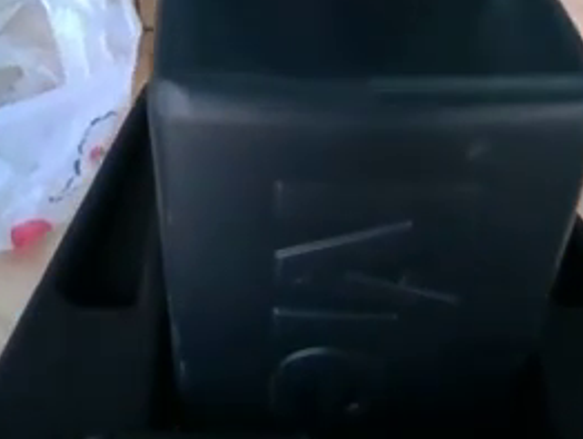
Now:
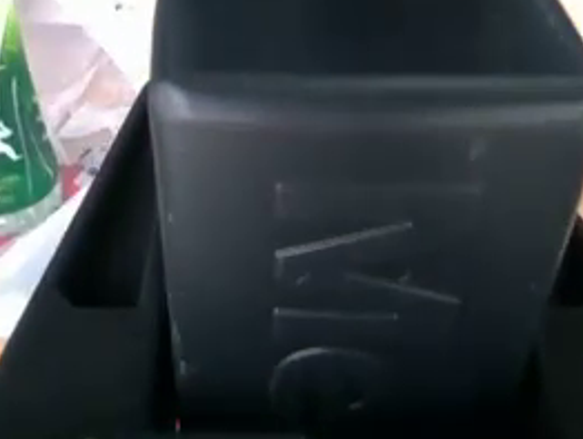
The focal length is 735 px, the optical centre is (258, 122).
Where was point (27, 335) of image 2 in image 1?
on the gripper
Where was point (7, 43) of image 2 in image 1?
out of view
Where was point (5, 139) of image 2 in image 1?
out of view
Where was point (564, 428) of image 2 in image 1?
on the gripper
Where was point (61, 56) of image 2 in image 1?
out of view
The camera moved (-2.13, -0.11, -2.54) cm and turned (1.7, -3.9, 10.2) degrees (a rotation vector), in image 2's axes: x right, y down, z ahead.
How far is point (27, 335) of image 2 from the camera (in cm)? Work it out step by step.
Same point in image 1: it moves with the camera, so can't triangulate
Estimated depth ≈ 7.5 cm
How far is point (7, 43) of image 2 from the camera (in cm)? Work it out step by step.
Same point in image 1: out of view, so can't triangulate
Estimated depth ≈ 38.6 cm
